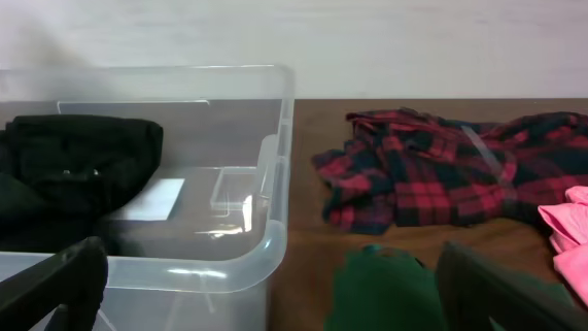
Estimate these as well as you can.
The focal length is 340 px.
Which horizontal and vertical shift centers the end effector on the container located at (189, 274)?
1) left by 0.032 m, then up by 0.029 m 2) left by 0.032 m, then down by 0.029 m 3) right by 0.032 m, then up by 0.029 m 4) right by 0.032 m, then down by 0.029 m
2)

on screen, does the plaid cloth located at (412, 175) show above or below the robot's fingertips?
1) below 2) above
2)

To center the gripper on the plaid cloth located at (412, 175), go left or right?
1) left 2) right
2)

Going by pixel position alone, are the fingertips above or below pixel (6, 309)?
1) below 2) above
2)

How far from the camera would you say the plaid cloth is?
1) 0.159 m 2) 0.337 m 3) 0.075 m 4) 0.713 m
2)

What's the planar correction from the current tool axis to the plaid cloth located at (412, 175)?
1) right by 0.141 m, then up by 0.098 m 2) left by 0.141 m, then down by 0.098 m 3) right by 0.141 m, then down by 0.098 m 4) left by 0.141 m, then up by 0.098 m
3)

